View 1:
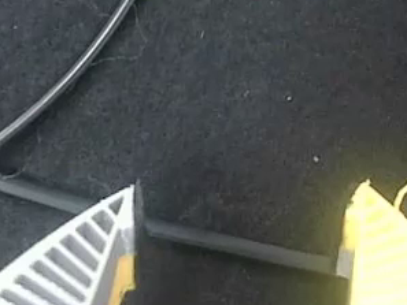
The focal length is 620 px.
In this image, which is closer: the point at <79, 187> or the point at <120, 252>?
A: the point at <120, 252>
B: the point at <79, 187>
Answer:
A
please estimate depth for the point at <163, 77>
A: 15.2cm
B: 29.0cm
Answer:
A
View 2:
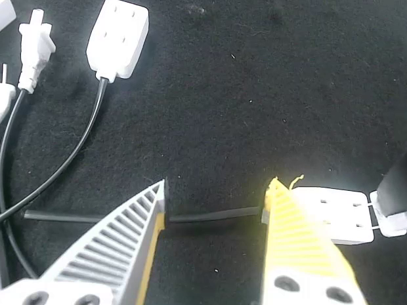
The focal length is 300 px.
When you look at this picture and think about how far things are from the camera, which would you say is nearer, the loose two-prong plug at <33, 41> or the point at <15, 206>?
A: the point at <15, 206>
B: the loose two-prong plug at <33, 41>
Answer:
A
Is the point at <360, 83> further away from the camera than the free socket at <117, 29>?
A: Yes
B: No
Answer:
A
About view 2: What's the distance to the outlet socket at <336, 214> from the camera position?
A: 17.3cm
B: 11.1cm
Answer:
A
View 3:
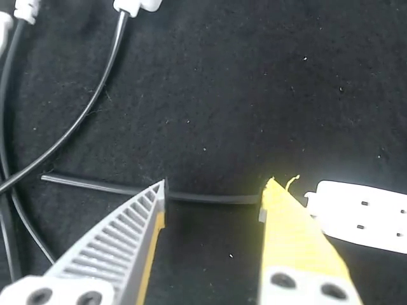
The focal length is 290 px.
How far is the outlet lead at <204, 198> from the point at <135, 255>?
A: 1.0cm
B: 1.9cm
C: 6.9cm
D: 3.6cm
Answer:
C
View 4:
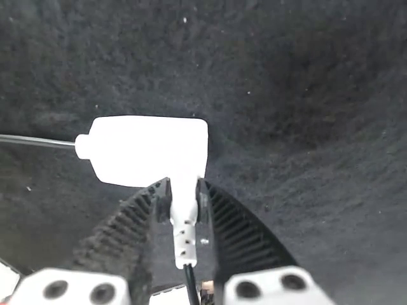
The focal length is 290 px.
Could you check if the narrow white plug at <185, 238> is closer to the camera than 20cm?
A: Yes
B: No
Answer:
A
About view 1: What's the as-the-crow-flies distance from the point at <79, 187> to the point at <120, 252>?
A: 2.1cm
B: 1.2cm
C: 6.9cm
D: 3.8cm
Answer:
D
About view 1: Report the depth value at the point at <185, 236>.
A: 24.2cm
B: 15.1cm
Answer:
B
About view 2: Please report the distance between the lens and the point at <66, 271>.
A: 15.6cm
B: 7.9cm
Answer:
B
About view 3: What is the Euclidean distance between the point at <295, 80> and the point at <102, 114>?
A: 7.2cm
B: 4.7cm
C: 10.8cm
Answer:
C
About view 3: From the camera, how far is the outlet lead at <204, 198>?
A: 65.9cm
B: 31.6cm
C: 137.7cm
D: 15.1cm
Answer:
D
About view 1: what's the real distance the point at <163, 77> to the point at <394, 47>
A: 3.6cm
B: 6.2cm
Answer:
B
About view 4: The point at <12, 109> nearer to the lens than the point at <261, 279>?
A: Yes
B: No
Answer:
B
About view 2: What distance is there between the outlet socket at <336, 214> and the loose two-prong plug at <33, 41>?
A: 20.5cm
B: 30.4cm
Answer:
A
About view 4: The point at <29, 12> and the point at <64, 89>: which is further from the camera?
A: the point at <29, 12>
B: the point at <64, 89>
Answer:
B
